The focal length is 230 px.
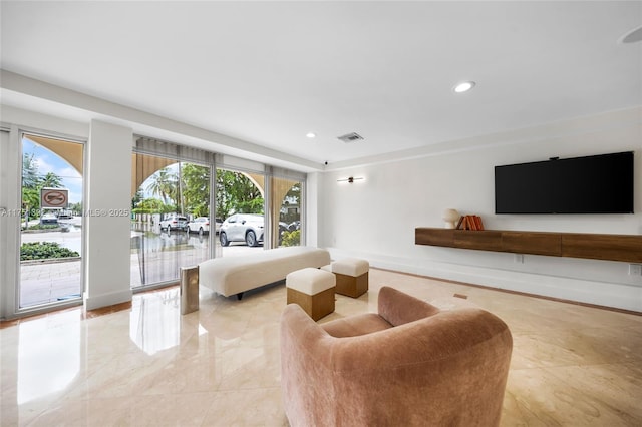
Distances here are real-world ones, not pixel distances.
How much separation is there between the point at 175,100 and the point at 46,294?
2.85m

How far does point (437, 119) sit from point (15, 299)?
561 centimetres

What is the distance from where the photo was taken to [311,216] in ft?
20.1

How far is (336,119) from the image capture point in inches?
125

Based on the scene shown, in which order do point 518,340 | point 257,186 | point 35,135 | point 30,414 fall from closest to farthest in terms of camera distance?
point 30,414 < point 518,340 < point 35,135 < point 257,186

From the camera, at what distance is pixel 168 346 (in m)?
2.02

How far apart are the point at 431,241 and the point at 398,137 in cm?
193

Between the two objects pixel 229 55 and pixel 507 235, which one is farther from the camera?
pixel 507 235

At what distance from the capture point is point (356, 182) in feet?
18.0

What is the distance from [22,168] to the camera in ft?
8.60

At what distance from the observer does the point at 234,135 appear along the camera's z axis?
3840mm

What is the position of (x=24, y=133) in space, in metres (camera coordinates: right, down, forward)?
(-3.46, -0.93, 2.63)

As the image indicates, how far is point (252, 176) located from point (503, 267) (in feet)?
16.5

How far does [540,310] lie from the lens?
2799 mm

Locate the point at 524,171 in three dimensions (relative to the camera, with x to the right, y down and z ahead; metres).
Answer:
(3.08, -0.63, 3.42)

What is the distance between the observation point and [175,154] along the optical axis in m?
3.73

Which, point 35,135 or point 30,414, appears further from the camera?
point 35,135

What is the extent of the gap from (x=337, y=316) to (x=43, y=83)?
3930 millimetres

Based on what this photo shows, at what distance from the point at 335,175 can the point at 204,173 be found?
10.2 feet

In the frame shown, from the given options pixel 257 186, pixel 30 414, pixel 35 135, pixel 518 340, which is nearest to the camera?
pixel 30 414

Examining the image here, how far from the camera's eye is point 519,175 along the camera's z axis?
3.46 m

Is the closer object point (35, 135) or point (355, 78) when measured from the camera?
point (355, 78)

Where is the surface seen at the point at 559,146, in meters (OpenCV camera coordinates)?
(3.43, -0.96, 3.25)
